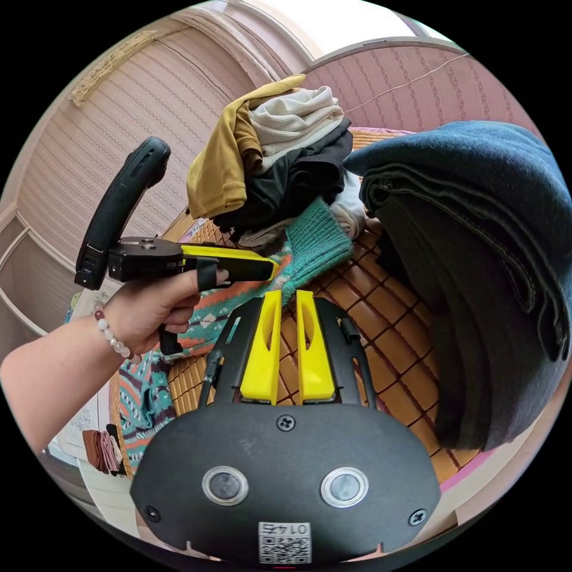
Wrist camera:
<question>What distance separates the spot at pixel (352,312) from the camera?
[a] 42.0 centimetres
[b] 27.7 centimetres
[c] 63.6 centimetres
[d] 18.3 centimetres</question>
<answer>[d] 18.3 centimetres</answer>
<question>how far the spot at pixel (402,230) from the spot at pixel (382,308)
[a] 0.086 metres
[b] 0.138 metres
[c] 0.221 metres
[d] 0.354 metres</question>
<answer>[a] 0.086 metres</answer>
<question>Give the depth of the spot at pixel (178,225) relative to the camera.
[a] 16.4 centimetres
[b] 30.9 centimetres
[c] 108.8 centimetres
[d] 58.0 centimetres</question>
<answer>[c] 108.8 centimetres</answer>
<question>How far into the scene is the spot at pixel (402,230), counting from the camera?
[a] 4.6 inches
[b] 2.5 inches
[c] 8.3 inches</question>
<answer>[a] 4.6 inches</answer>
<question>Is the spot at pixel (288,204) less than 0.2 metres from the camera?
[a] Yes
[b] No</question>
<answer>[b] No</answer>
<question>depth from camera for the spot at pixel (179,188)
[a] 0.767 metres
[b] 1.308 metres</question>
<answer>[b] 1.308 metres</answer>
